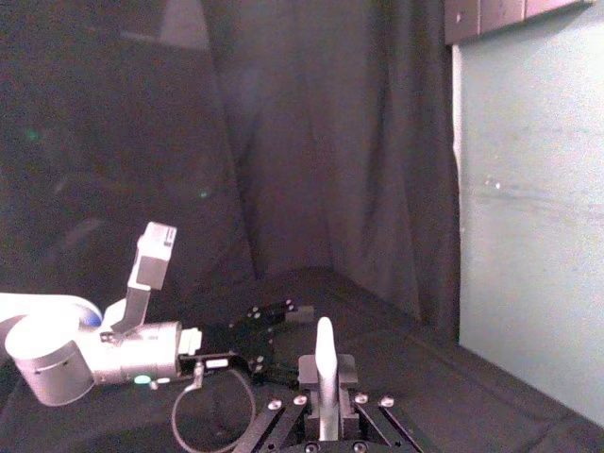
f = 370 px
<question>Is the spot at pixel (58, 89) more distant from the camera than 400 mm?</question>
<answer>Yes</answer>
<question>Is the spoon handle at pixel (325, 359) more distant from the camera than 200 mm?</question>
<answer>No</answer>
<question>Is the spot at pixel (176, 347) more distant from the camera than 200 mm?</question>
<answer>Yes</answer>
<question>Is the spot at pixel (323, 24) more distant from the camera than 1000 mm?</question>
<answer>No</answer>
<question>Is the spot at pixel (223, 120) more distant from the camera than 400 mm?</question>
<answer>Yes</answer>
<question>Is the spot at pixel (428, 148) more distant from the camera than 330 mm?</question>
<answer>Yes</answer>
